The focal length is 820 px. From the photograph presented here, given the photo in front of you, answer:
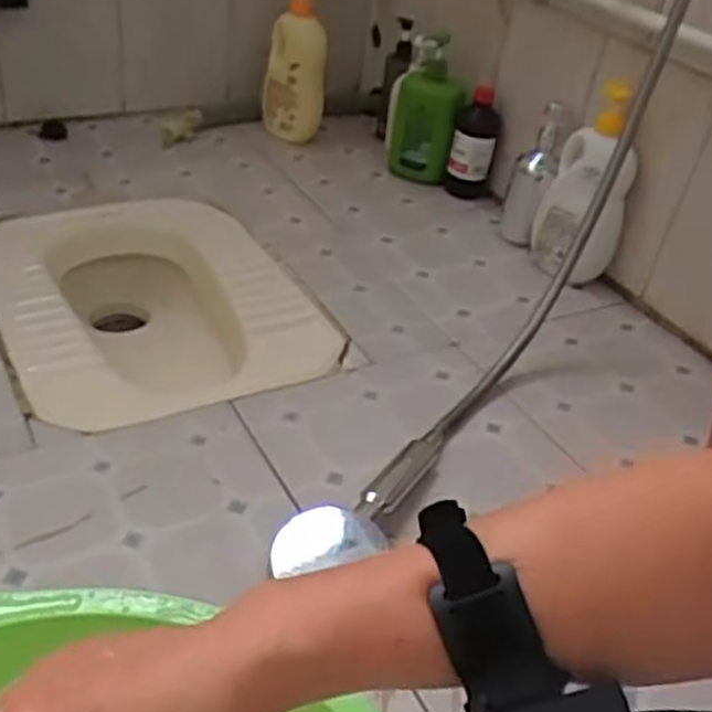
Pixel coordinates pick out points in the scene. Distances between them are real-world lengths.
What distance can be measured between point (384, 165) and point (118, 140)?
449mm

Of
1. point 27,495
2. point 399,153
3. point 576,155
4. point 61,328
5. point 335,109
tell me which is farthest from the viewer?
point 335,109

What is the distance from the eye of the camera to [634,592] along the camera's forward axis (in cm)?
32.4

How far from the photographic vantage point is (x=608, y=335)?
1.08 metres

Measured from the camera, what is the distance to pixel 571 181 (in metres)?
1.09

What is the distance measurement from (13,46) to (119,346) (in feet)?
1.62

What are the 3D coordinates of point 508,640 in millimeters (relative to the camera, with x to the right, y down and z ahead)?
(59, 111, 322)

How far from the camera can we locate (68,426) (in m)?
0.83

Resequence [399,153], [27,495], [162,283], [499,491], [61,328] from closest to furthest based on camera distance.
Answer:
1. [27,495]
2. [499,491]
3. [61,328]
4. [162,283]
5. [399,153]

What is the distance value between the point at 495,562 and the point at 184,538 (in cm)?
45.3

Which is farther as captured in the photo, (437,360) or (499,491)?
(437,360)

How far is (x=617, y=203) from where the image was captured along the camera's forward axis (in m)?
1.03

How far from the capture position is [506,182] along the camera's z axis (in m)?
1.35

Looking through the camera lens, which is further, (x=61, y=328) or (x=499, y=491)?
(x=61, y=328)

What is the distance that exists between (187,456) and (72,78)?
0.80 metres

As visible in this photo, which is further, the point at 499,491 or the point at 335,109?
the point at 335,109

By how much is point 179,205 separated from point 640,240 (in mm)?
642

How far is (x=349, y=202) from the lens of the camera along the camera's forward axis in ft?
4.12

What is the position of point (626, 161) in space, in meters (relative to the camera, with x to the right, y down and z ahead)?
(0.326, -0.234, 0.992)

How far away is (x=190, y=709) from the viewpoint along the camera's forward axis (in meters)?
0.31

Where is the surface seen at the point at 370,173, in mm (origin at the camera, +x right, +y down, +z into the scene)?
(23, -297, 1334)

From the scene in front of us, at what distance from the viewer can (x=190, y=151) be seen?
1.35m

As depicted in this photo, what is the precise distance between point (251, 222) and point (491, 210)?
0.38m
